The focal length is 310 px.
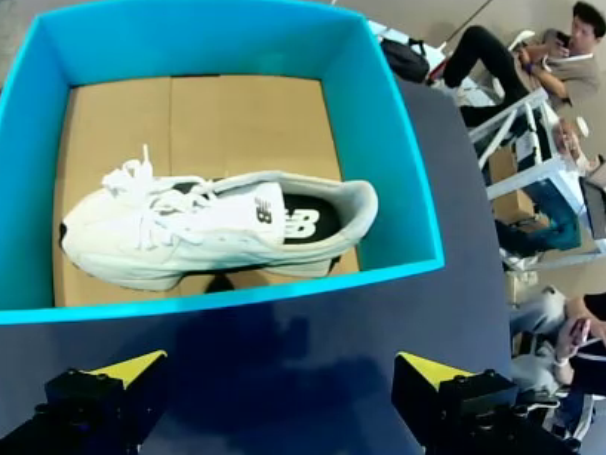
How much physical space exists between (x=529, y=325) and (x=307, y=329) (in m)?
1.20

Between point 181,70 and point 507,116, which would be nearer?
point 181,70

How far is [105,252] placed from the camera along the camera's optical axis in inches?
8.83

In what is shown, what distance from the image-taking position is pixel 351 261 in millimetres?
382

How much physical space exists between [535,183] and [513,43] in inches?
46.05

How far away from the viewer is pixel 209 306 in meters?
0.18

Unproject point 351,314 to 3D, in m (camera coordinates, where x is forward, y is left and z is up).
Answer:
(0.360, -0.059, -0.104)

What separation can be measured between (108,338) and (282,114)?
0.34m

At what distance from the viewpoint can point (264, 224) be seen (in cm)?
24.3

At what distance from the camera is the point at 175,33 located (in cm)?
28.1

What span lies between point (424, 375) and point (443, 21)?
2139mm

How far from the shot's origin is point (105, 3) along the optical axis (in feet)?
0.67

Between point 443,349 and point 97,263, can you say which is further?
point 443,349

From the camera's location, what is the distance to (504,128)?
111.4cm

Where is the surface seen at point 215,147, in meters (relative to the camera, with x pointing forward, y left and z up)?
(0.349, 0.101, 0.095)

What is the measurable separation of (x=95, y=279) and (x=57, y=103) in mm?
217

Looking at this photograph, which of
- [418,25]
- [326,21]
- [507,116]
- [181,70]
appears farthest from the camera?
[418,25]

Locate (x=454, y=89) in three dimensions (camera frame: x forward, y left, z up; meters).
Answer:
(1.597, -0.918, 0.836)

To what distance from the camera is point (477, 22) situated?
1.43m

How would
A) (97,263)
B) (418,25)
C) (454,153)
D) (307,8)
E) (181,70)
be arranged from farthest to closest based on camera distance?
(418,25) → (454,153) → (181,70) → (307,8) → (97,263)

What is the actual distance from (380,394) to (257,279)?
0.22 metres

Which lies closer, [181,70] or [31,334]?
[31,334]

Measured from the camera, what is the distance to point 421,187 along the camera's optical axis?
266mm
